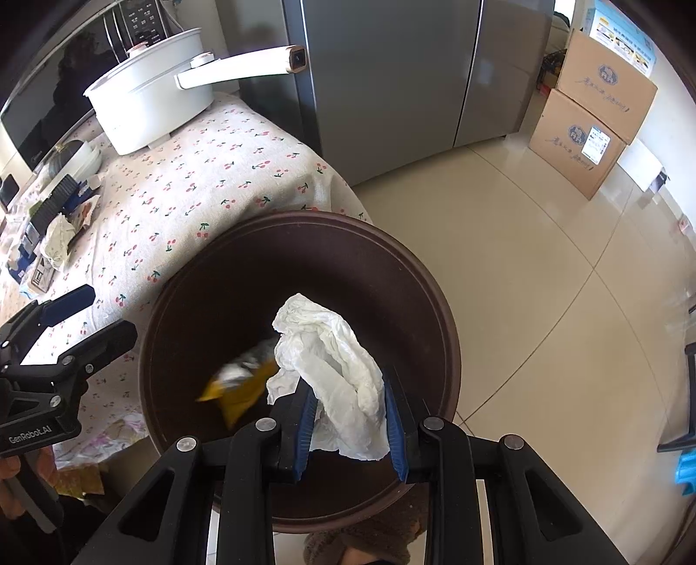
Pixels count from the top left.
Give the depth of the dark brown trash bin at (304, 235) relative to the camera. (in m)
0.238
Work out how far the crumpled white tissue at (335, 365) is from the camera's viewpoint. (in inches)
4.4
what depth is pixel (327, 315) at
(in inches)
4.6
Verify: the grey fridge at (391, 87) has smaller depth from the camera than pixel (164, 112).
nope
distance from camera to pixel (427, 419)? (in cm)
7.7
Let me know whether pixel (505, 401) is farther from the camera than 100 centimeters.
nope
